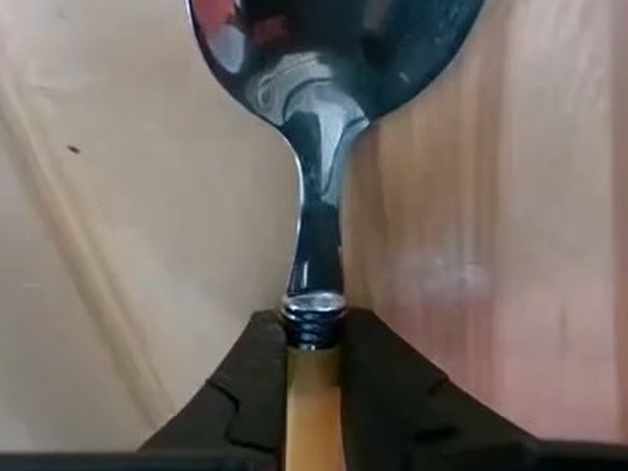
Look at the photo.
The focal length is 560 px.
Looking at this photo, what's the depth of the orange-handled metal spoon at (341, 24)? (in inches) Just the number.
3

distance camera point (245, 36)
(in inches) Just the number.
3

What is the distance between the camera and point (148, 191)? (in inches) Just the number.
4

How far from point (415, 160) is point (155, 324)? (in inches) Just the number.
2

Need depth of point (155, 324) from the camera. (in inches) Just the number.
4

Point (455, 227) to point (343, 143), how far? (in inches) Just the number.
1

